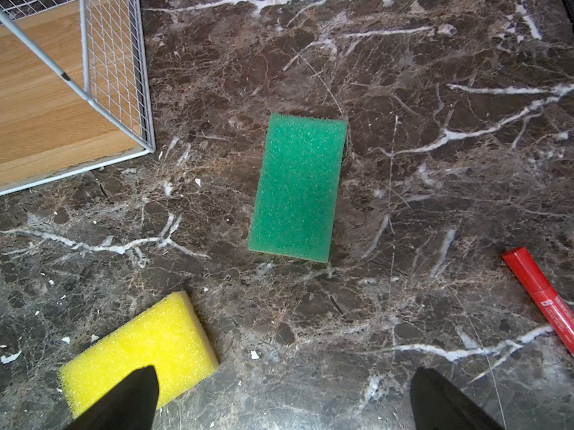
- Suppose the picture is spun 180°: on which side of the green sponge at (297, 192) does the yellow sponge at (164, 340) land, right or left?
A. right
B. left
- A
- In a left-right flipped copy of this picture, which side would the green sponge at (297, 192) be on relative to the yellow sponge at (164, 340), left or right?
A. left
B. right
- A
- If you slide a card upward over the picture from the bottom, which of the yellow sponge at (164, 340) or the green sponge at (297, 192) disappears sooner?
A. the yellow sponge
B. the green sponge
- A
